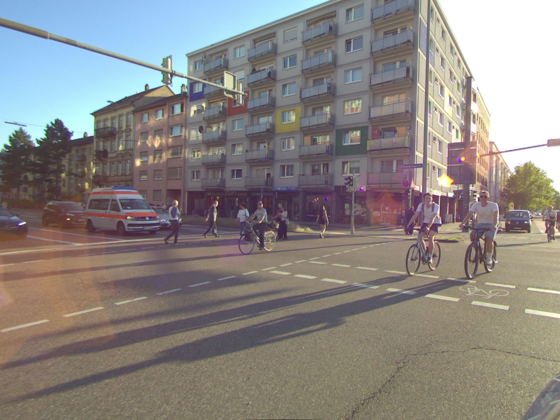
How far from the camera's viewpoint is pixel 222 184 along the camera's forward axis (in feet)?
138

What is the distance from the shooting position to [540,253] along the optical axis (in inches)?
443

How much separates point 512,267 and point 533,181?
8213 cm

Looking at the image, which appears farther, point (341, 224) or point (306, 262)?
point (341, 224)

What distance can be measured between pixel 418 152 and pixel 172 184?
32.9m

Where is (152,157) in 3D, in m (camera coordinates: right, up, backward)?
(-18.97, 7.56, -51.90)

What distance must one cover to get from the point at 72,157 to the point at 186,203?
35625mm

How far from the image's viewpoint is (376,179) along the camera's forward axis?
29908mm

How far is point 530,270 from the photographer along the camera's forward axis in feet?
26.7

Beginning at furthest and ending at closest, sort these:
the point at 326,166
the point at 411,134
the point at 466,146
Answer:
the point at 326,166 → the point at 411,134 → the point at 466,146

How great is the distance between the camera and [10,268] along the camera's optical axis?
28.6 ft

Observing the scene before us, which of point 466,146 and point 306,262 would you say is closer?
point 306,262

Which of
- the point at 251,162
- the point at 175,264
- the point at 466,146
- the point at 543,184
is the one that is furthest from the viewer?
the point at 543,184

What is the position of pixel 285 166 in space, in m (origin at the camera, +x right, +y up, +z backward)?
(0.63, 4.49, -36.87)

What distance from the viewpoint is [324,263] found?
357 inches

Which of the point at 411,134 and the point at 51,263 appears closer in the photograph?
the point at 51,263

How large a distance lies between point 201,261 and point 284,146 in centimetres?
2935

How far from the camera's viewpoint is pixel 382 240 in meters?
14.9

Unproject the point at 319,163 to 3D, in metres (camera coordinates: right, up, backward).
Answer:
(4.38, 5.00, -38.46)

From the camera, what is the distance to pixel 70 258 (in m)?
10.2

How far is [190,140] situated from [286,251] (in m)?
38.1

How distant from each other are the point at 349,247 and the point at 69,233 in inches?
572

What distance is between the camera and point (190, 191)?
154ft
